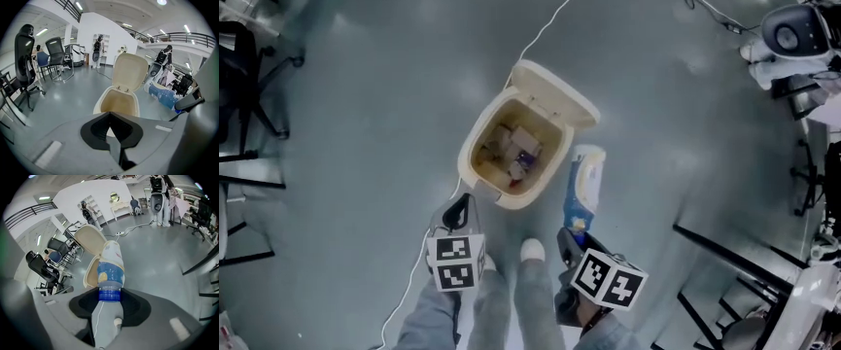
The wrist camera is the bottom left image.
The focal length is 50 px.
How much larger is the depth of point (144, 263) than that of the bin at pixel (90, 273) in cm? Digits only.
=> 23.3
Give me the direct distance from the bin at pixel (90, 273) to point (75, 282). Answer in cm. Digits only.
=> 98.5
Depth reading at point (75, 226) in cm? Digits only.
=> 203.1
